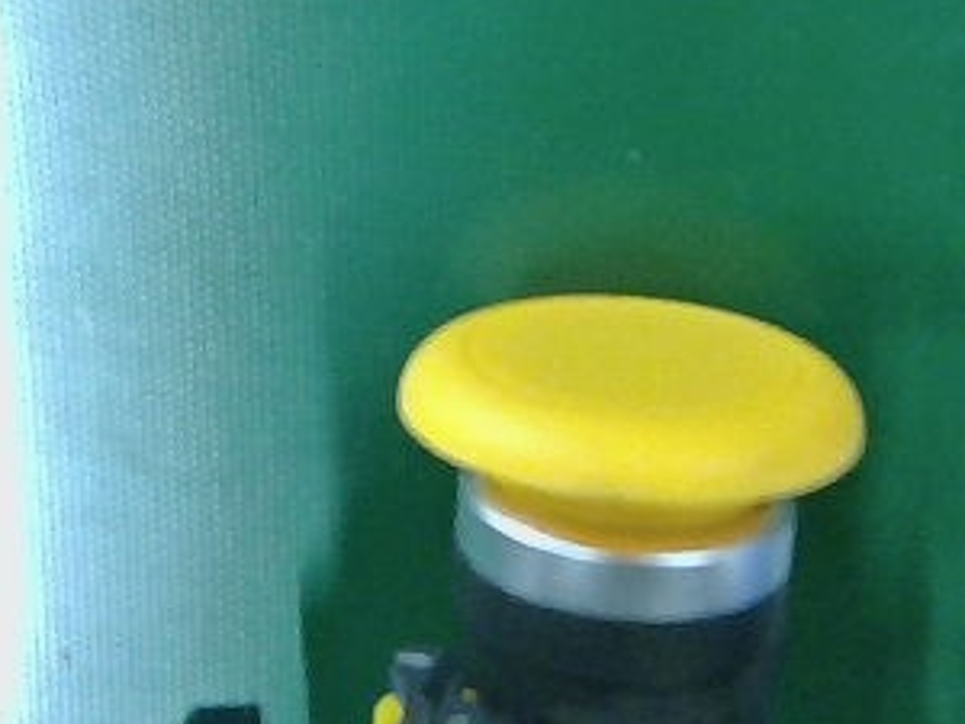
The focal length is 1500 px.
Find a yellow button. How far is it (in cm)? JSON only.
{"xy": [635, 423], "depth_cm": 12.8}
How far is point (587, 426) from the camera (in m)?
0.128
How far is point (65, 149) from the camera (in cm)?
14.9
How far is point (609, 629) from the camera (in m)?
0.128
